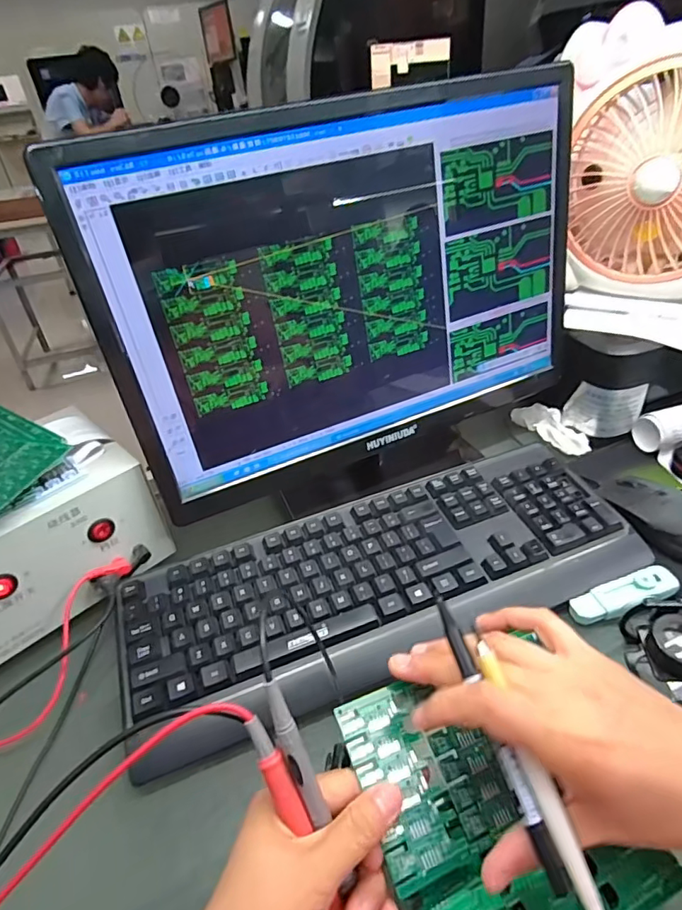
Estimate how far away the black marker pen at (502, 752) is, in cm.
24.9
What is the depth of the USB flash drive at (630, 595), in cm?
41.5
